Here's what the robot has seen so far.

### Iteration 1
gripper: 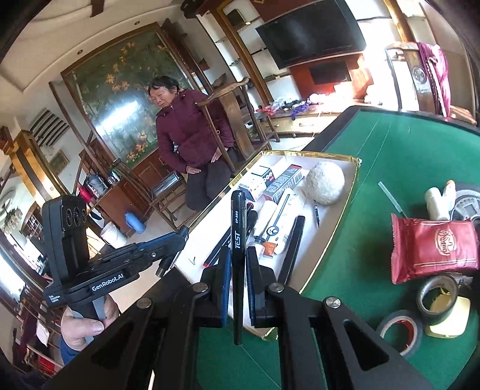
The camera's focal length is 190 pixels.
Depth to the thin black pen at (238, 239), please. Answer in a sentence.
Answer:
The depth at the thin black pen at (238, 239) is 0.12 meters.
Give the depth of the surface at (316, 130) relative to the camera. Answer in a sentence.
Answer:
The surface at (316, 130) appears at a camera distance of 1.90 meters.
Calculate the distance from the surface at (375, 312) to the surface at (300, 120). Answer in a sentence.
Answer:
Measured in 3D, the distance from the surface at (375, 312) to the surface at (300, 120) is 2.28 meters.

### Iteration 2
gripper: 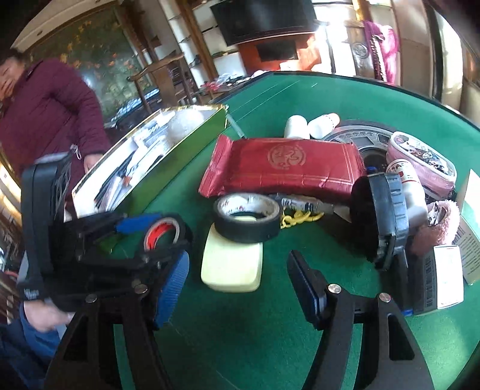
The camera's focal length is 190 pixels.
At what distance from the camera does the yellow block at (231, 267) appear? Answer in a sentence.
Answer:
Measured from the camera, the yellow block at (231, 267) is 0.13 meters away.
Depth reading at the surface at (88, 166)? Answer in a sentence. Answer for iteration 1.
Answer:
The surface at (88, 166) lies at roughly 2.18 meters from the camera.
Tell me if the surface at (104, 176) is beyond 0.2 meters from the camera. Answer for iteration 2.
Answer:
Yep.

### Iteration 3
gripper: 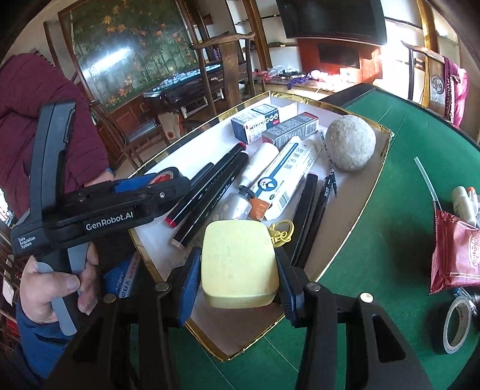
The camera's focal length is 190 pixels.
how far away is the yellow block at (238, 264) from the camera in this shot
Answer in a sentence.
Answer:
By my estimate, the yellow block at (238, 264) is 0.10 meters from the camera.
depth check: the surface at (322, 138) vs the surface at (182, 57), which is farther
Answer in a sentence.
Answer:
Given the surface at (322, 138) and the surface at (182, 57), the farther one from the lens is the surface at (182, 57).
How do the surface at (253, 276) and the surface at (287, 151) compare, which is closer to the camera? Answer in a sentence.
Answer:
In the depth comparison of the surface at (253, 276) and the surface at (287, 151), the closer one is the surface at (253, 276).
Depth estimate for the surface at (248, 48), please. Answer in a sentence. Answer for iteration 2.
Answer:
From where the picture was taken, the surface at (248, 48) is about 1.77 meters away.
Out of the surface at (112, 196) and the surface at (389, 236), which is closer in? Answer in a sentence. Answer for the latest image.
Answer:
Comparing the surface at (112, 196) with the surface at (389, 236), the nearer to the camera is the surface at (112, 196).
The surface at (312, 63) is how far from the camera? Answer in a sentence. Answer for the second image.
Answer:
Along the camera's viewing axis, the surface at (312, 63) is 1.52 meters out.
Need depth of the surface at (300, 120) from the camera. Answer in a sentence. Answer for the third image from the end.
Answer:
From where the picture was taken, the surface at (300, 120) is about 2.01 meters away.
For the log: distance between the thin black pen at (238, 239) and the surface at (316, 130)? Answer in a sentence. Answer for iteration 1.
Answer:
The surface at (316, 130) lies at a distance from the thin black pen at (238, 239) of about 2.19 meters.
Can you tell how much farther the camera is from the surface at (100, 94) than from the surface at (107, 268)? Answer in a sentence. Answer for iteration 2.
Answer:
The depth of the surface at (100, 94) exceeds that of the surface at (107, 268) by 1.79 meters.
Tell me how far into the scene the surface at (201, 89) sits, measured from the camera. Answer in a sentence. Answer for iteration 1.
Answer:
The surface at (201, 89) has a depth from the camera of 2.83 meters.
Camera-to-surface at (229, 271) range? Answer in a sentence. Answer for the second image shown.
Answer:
The distance from the camera to the surface at (229, 271) is 0.13 meters.
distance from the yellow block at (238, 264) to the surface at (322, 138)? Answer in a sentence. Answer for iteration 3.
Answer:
The distance from the yellow block at (238, 264) to the surface at (322, 138) is 0.22 meters.
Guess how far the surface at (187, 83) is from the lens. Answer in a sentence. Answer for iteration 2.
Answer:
The camera is separated from the surface at (187, 83) by 1.11 meters.
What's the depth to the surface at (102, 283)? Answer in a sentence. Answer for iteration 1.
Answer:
The depth at the surface at (102, 283) is 0.11 meters.
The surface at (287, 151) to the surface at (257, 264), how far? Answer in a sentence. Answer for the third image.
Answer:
The Euclidean distance from the surface at (287, 151) to the surface at (257, 264) measures 0.15 meters.
